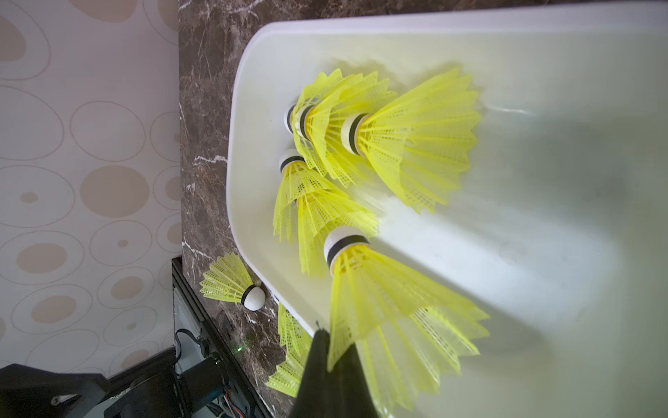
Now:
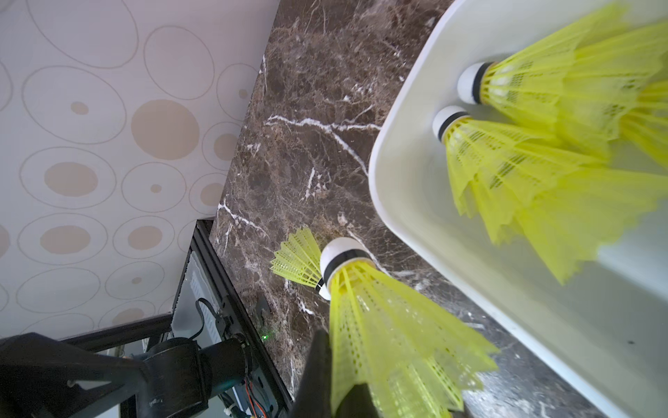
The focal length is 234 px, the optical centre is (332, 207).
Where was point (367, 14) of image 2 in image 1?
[231, 57]
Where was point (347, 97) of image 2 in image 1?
hidden
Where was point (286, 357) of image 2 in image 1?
[249, 363]
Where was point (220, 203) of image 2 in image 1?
[182, 241]
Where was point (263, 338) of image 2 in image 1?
[233, 351]
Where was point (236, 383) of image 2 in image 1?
[219, 394]
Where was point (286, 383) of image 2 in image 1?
[253, 384]
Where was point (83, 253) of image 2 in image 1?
[74, 316]
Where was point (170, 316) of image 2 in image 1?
[173, 348]
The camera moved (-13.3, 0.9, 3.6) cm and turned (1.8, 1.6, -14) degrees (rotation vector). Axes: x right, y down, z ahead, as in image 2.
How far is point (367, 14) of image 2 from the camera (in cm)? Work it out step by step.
In image 1: (231, 57)
Lens distortion: small, but non-square pixels can throw off triangulation
Depth by eye ≈ 26.9 cm
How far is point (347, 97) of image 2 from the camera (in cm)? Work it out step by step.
In image 1: hidden, so can't triangulate
Depth by eye ≈ 28.1 cm
